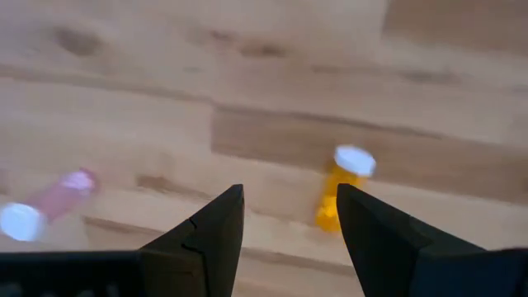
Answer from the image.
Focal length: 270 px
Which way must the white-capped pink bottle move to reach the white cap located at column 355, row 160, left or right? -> Right
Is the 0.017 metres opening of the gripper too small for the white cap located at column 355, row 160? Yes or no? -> Yes
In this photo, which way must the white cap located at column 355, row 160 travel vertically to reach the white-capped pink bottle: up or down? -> Down
